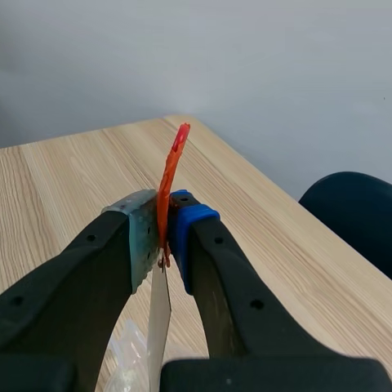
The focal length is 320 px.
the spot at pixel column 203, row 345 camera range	36.9 centimetres
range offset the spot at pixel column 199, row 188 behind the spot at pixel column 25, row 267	16.2 centimetres
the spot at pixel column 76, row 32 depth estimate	68.7 centimetres
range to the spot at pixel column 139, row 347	28.6 centimetres
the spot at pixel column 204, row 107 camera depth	78.2 centimetres
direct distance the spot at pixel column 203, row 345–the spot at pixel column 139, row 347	10.9 centimetres
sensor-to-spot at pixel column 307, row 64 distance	69.7 centimetres
